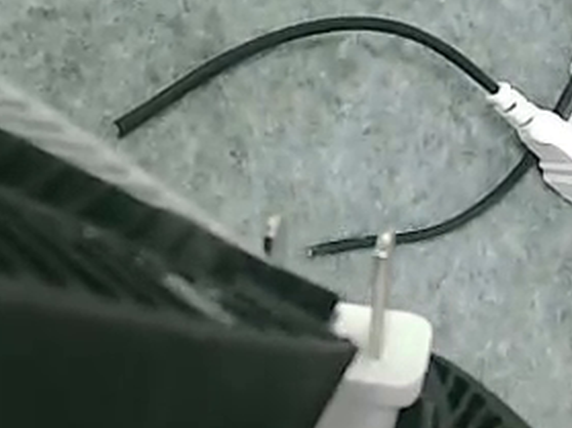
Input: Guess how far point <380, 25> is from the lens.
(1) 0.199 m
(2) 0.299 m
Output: 2
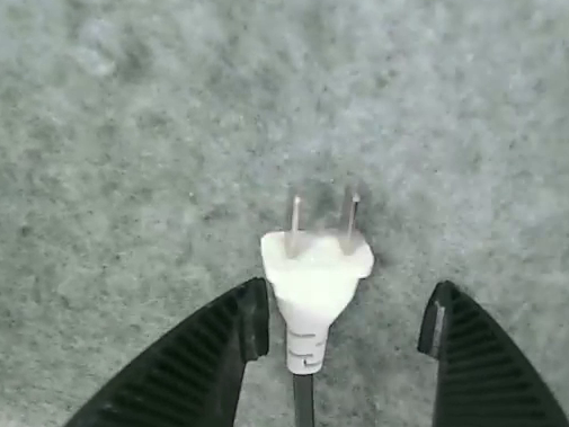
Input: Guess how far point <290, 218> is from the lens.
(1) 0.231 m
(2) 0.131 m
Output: 2
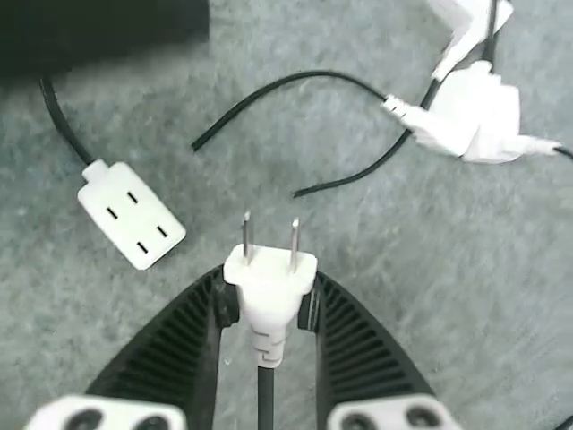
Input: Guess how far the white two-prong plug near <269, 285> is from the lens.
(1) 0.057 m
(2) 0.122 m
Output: 2
